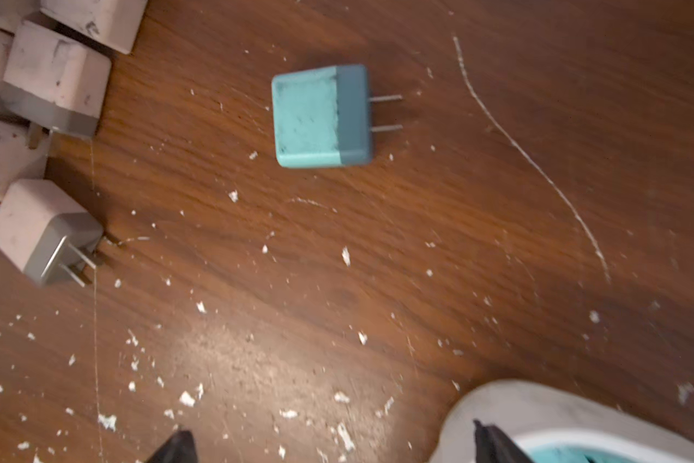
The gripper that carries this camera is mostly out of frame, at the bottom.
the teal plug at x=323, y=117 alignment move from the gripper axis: right 0.3 cm, then up 6.1 cm
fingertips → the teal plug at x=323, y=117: 12.5 cm
